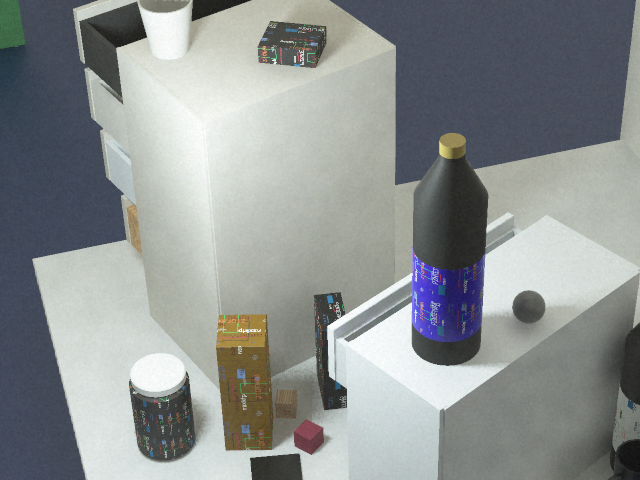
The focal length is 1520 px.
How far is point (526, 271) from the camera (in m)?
2.039
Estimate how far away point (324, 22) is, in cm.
222.2
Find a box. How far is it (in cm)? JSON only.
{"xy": [292, 44], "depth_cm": 212.1}
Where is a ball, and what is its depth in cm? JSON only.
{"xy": [528, 306], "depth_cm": 192.9}
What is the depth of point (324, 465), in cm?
222.1
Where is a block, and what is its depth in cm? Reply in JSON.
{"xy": [308, 437], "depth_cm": 222.3}
